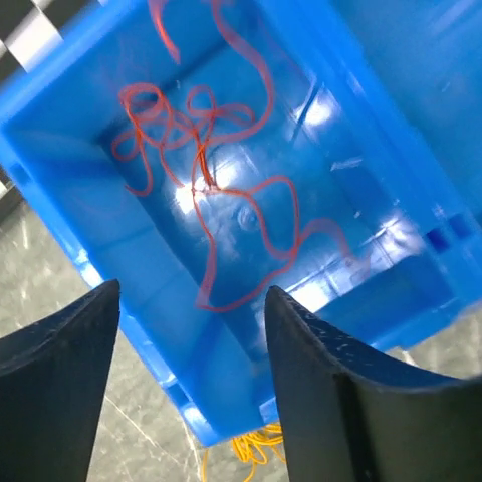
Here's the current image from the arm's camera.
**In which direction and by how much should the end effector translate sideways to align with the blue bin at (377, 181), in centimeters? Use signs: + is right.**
7.9

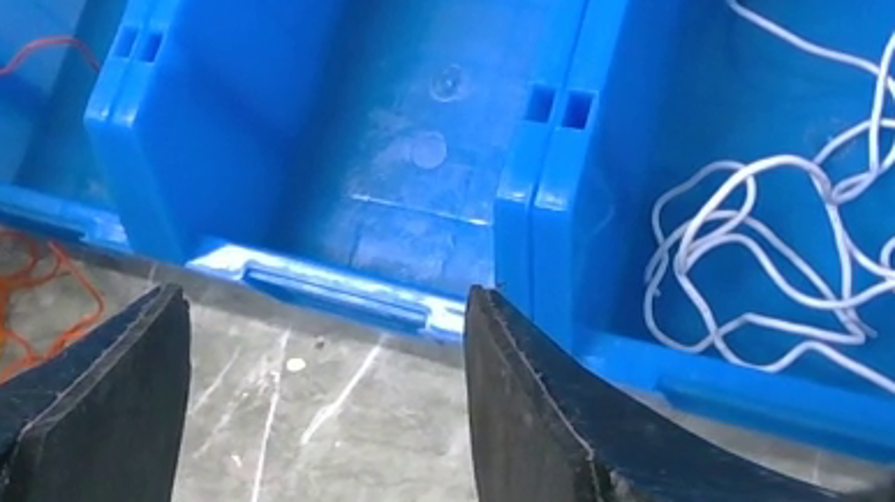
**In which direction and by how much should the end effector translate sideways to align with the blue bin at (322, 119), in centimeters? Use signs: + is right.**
-1.3

